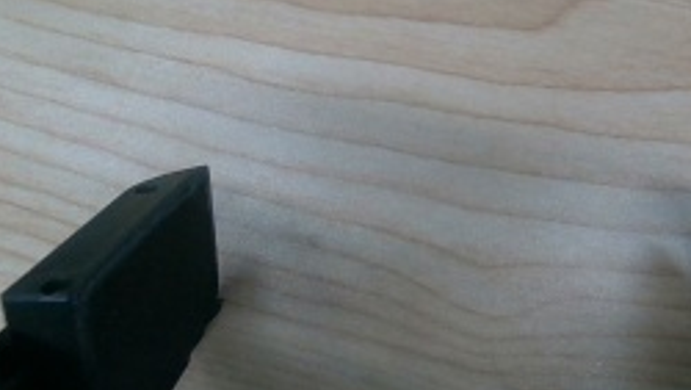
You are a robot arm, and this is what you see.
Compared with the spot at column 106, row 344, the spot at column 382, row 369 is farther from the lens by 3.1 cm.
Looking at the spot at column 125, row 112 and the spot at column 642, row 247, the camera sits closer to the spot at column 642, row 247.
In camera coordinates, the spot at column 537, row 383 has a depth of 9.3 cm.
The camera is separated from the spot at column 432, row 34 by 12.5 cm.
The scene depth at the spot at column 377, row 87 is 12.1 cm.
